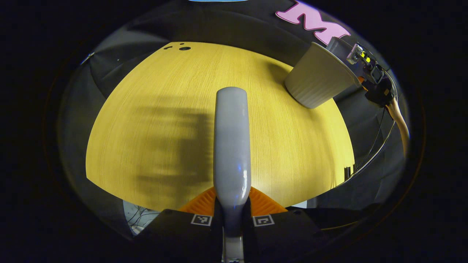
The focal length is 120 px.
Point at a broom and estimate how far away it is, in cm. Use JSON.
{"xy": [232, 146], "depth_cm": 10.8}
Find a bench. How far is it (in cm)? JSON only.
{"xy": [285, 153], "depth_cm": 25.4}
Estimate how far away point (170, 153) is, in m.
0.185
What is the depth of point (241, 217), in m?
0.089
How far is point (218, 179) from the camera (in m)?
0.099
